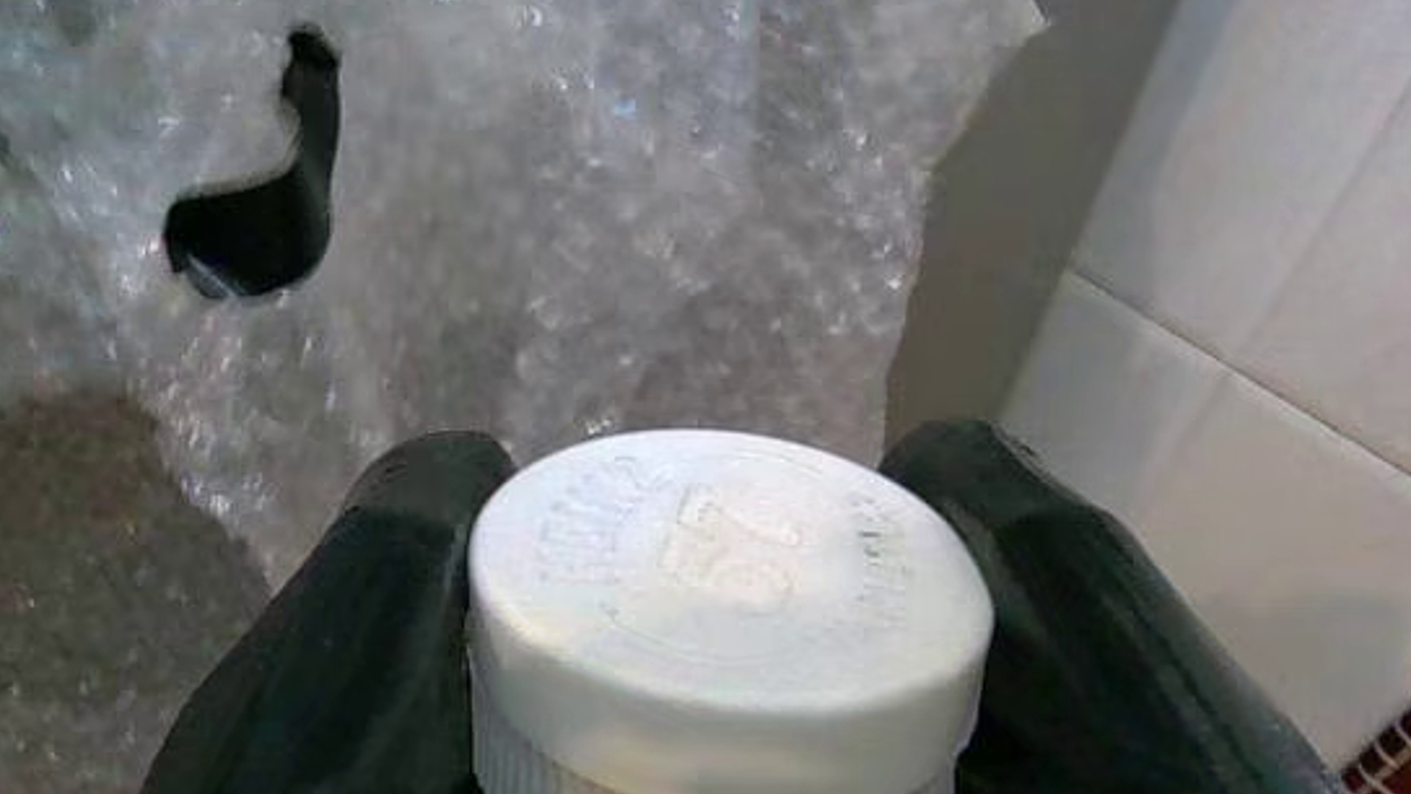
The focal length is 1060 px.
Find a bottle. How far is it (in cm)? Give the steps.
Pixel: (727, 678)
Endpoints: (475, 736), (963, 736)
Size in pixels = 963 - 475 = 488 px
Real size ≈ 3.1 cm
Depth = focal length · real size / size in pixels = 1060 · 3.1 / 488 = 6.7 cm
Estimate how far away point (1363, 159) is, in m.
0.501
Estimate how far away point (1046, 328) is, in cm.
66.7
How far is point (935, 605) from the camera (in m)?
0.070
